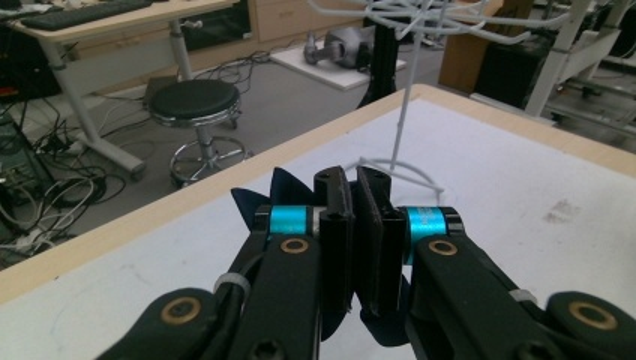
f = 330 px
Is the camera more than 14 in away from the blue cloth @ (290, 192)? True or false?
false
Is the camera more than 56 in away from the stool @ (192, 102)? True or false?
false
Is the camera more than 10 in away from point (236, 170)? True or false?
true
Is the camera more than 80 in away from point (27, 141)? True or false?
false
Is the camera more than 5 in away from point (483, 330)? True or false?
false
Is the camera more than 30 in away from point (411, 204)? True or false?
false
